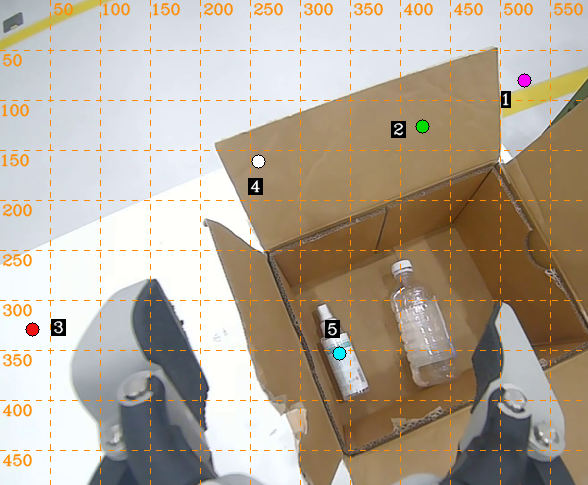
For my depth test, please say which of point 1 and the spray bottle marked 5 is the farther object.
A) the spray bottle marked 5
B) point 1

B)

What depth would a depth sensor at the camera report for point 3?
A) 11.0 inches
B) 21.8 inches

B)

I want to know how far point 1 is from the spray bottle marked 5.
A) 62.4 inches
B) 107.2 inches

A)

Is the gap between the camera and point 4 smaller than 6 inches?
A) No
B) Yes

A)

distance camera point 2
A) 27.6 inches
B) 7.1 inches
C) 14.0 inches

C)

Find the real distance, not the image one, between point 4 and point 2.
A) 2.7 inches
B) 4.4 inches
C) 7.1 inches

C)

